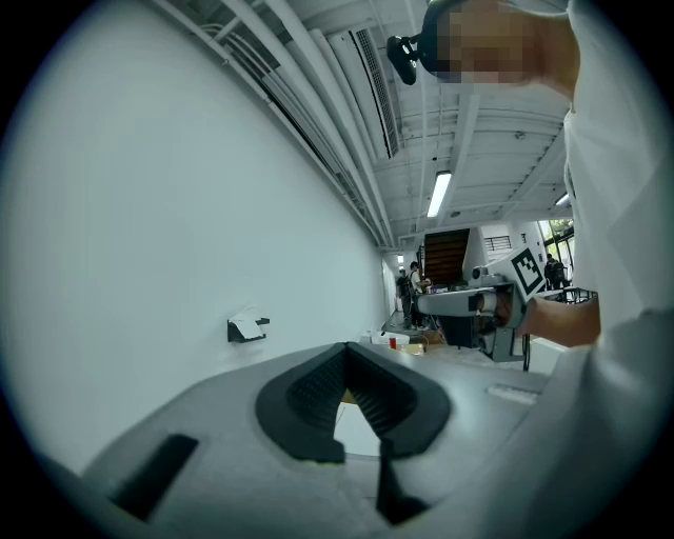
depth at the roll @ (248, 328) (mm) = 582
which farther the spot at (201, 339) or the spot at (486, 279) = spot at (201, 339)
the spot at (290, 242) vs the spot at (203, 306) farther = spot at (290, 242)
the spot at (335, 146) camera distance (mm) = 1313
